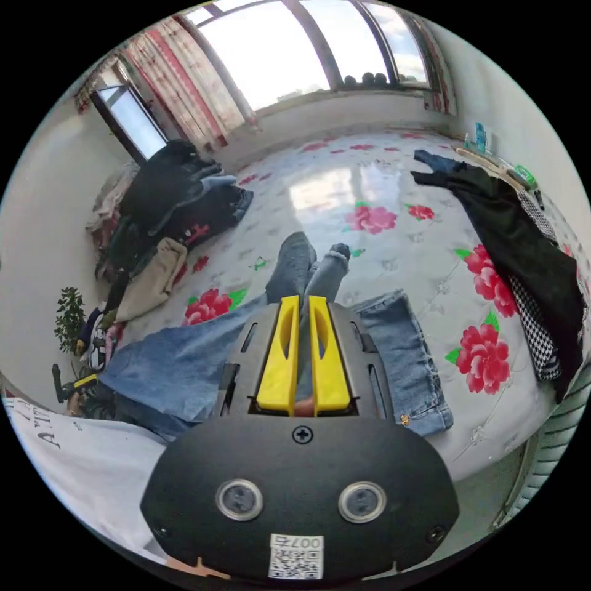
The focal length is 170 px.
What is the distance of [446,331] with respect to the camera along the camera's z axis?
0.258 metres

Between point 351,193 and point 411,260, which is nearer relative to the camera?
point 411,260

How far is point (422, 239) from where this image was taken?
0.370 metres

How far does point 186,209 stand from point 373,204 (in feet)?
2.376

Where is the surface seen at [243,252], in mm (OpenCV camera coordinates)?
(-188, -171, 579)

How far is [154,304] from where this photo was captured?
24.64 inches

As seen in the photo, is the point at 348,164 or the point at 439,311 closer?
the point at 439,311

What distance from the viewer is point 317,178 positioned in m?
0.700

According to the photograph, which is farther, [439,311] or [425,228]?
[425,228]

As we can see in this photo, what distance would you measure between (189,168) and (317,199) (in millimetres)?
517

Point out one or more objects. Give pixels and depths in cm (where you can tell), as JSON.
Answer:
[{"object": "black garment", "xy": [522, 246]}, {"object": "bed", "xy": [369, 184], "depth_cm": 56.1}, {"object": "jeans", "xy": [178, 364]}]

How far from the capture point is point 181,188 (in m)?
0.488

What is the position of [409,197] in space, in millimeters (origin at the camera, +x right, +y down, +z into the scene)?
(393, -359, 461)

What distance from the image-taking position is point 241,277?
0.512m

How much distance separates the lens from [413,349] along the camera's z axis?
26.6 cm

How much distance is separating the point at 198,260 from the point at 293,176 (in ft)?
2.156

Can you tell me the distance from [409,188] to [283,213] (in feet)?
1.645

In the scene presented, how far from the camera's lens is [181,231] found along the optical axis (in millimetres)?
669
